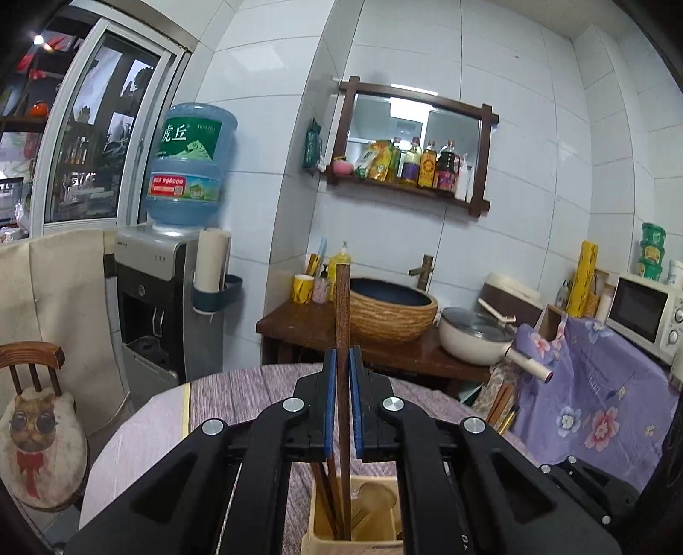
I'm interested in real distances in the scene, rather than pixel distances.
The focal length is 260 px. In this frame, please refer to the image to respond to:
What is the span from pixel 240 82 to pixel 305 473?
1.16m

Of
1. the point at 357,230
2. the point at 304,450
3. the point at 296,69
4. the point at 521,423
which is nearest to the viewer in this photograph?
the point at 304,450

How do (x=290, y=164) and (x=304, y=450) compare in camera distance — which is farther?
(x=290, y=164)

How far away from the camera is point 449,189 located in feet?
3.09

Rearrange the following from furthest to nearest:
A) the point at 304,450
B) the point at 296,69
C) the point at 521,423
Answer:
1. the point at 296,69
2. the point at 521,423
3. the point at 304,450

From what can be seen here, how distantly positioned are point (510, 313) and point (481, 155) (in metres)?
0.71

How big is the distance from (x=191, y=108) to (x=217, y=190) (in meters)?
0.29

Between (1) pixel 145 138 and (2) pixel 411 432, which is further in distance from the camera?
(1) pixel 145 138

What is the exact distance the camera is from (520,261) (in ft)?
3.45

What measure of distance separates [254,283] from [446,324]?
0.65 m

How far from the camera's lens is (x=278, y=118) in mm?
723

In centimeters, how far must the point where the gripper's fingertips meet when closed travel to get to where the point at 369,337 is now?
71.0

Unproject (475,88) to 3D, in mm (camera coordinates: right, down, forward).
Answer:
(667, -996, 902)

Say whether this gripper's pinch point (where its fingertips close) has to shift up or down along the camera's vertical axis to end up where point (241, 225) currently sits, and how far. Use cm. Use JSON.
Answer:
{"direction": "up", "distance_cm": 24.2}

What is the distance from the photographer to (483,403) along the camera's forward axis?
725 millimetres

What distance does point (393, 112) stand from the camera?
3.319 feet

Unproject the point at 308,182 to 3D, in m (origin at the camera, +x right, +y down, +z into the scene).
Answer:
(-0.137, -0.424, 1.001)

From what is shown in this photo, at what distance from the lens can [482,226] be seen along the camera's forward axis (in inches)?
41.67

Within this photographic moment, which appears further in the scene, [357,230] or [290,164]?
[357,230]

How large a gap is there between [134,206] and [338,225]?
34.44 inches

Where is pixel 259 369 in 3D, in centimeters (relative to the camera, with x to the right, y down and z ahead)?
(-18.8, 18.7, 55.5)

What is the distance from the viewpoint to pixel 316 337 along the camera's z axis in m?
0.80

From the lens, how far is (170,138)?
53.7 cm

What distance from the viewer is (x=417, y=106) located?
3.232ft

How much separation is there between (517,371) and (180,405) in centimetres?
92.7

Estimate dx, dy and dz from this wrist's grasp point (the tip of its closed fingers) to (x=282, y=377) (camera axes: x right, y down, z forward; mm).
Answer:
(-132, 167, 417)

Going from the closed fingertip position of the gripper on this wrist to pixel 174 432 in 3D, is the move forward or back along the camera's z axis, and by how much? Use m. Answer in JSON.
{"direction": "forward", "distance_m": 0.175}
